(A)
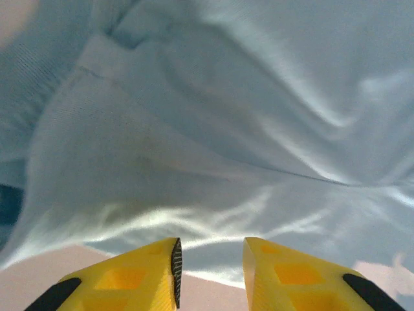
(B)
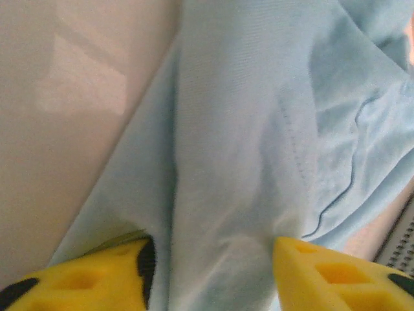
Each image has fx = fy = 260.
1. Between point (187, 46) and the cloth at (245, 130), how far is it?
Roughly 0.031 metres
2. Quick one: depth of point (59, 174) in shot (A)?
Roughly 0.113 metres
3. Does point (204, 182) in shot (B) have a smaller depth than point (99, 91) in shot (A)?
Yes
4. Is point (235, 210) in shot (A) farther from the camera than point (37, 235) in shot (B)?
Yes
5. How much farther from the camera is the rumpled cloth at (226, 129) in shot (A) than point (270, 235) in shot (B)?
0.034 metres
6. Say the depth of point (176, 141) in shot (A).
Roughly 0.127 metres
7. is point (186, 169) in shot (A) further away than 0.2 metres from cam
No
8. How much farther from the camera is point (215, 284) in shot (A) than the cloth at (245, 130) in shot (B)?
0.095 metres
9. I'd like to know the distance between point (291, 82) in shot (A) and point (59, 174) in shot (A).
Roughly 0.117 metres
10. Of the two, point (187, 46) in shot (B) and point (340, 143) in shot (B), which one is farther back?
Point (340, 143) in shot (B)
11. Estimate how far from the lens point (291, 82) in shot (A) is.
Roughly 0.125 metres
